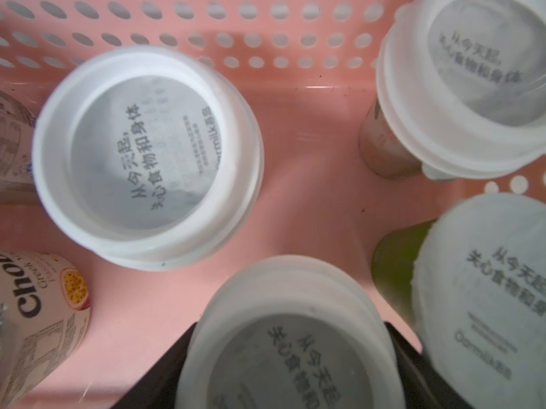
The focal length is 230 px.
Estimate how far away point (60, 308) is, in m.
0.113
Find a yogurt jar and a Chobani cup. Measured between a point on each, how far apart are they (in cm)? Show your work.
Yogurt jar: pixel (148, 151), depth: about 8.1 cm
Chobani cup: pixel (26, 304), depth: about 9.6 cm
Gap across the image: about 8.3 cm
Depth gap = 9.6 - 8.1 = 1.5 cm
Total distance = sqrt(gap across the image^2 + depth gap^2) = sqrt(8.3^2 + 1.5^2) = 8.4 cm
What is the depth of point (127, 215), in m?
0.074
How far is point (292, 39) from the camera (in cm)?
12.8
